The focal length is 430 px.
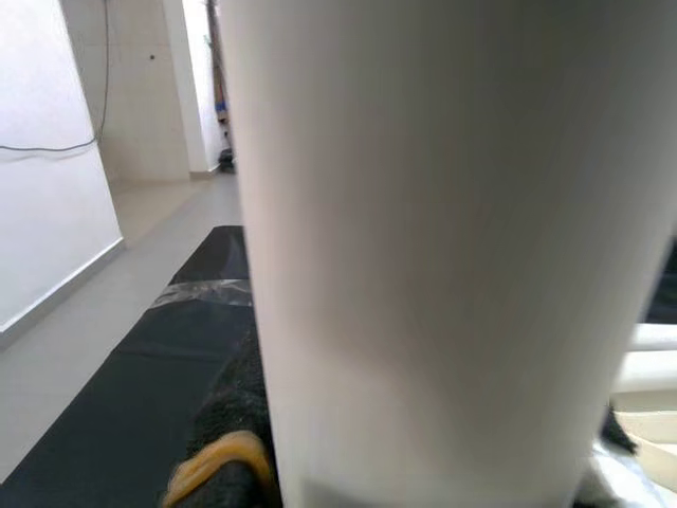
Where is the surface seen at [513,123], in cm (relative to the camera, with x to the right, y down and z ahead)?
(1.7, -1.2, 4.2)

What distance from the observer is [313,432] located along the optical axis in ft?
0.211

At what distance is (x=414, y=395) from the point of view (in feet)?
0.187

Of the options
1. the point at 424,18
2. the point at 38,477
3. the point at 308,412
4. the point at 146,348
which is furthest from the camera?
the point at 146,348

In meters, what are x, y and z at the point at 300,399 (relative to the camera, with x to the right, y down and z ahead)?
(-0.006, 0.023, 0.063)

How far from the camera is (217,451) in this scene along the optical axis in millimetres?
64

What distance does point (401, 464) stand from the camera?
0.203 feet

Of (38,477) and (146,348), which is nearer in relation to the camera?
(38,477)

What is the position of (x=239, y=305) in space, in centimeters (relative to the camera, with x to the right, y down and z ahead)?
(-13.2, 7.4, 55.0)

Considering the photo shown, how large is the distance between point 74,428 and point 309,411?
0.417 metres

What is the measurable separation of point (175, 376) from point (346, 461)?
0.422 meters

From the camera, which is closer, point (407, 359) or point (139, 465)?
point (407, 359)

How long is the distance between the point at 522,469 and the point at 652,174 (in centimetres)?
4.3

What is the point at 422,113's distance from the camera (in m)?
0.043

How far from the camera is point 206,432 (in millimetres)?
66

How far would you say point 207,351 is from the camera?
1.538 ft

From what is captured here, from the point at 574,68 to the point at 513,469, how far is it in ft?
0.174

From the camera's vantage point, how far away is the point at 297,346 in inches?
2.37

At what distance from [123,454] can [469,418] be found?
1.276ft

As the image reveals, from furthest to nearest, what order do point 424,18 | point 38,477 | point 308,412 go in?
point 38,477, point 308,412, point 424,18

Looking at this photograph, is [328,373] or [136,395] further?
[136,395]

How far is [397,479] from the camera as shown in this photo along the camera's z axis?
0.063 metres

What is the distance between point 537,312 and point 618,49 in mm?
29
